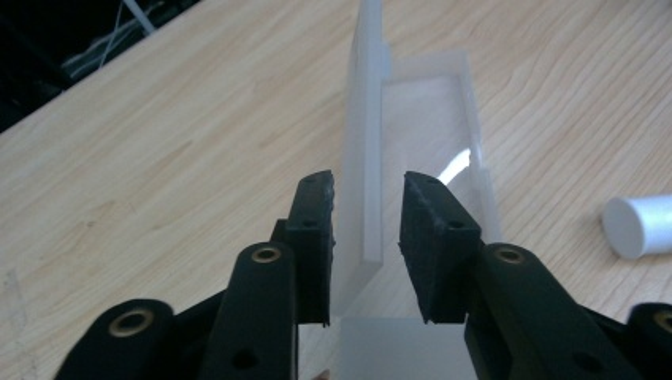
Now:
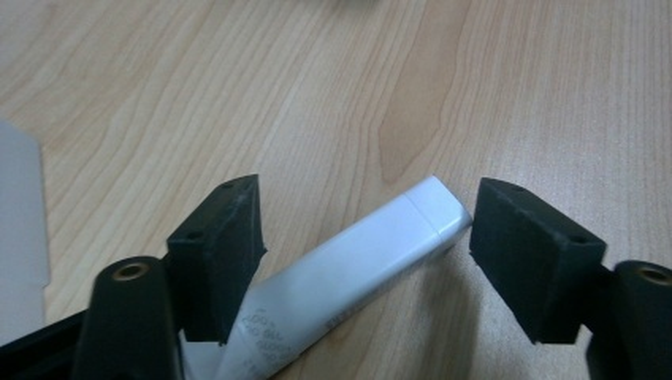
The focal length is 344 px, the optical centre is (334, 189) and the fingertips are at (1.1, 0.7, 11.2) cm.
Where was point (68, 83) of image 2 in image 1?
[477, 41]
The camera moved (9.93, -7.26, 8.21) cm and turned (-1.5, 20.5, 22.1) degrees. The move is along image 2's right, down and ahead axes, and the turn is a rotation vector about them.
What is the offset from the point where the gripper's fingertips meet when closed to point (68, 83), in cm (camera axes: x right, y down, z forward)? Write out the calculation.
In image 1: (477, 41)
Lens distortion: small
With the camera's turn undone = (477, 41) rotated by (1.5, -20.5, -22.1) degrees = (286, 19)
Shift in x = 286 - 68 = 218 px
Pixels from centre = 286 - 334 = -48 px
Depth = (focal length * move right - pixels from centre * move ahead) / shift = (344 * 9.93 - (-48) * 8.21) / 218 = (3415.92 - (-394.08)) / 218 = 3810 / 218 = 17.5 cm
Right of the camera: about -13.7 cm
Down from the camera: about -5.5 cm
Offset = (right, down, depth) - fingertips = (-13.7, -5.5, 17.5) - (1.1, 0.7, 11.2) = (-14.8, -6.2, 6.3) cm
Would the fingertips close on that exact spot? no
